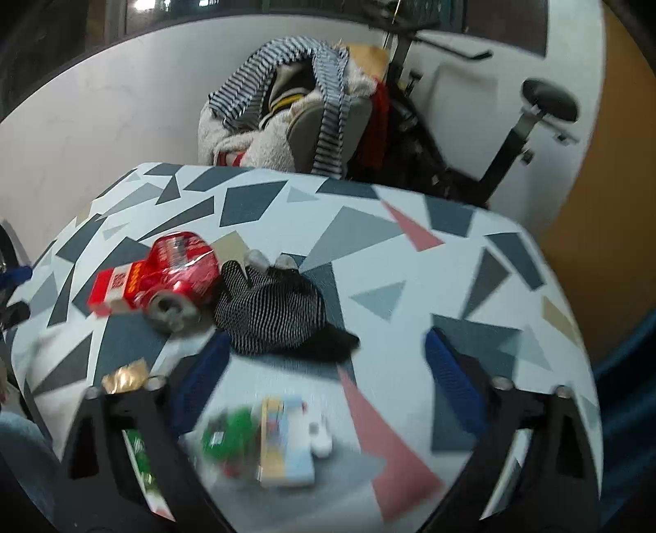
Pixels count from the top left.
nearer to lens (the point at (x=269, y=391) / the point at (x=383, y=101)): the point at (x=269, y=391)
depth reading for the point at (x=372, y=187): 431 mm
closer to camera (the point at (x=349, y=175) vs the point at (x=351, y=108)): the point at (x=351, y=108)
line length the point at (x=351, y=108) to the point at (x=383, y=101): 149 mm
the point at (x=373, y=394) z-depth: 175 mm
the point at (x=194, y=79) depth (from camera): 724 mm
